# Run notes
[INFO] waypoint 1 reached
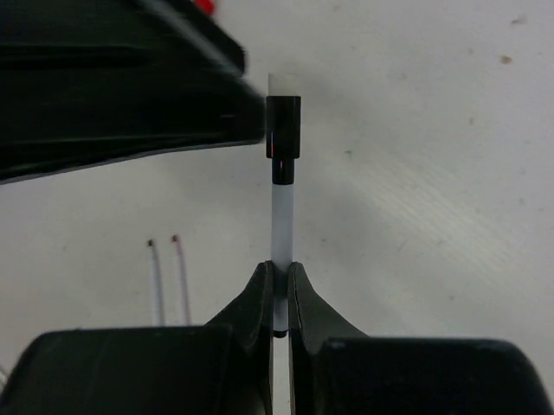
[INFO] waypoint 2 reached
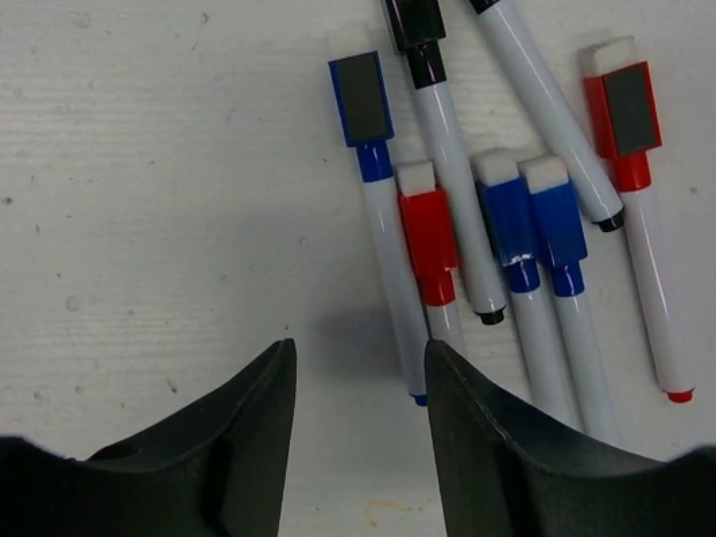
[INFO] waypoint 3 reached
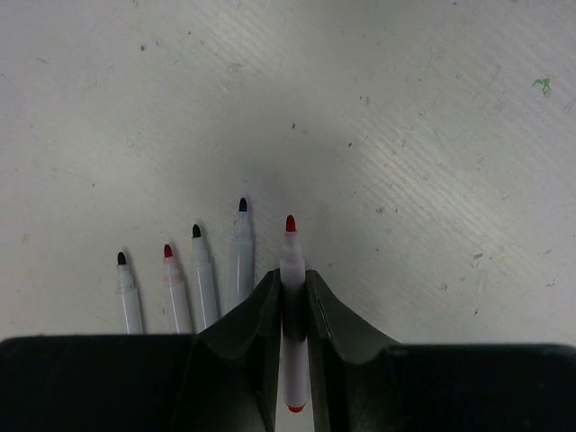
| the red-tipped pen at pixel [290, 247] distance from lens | 145 mm |
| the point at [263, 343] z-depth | 79 mm |
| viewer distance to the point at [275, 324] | 114 mm |
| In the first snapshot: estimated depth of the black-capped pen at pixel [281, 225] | 137 mm |
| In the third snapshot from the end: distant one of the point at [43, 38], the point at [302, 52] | the point at [302, 52] |
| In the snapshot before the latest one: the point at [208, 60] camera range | 145 mm |
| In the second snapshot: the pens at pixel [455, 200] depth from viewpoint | 148 mm |
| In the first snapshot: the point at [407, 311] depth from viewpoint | 257 mm |
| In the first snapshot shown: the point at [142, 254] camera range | 304 mm |
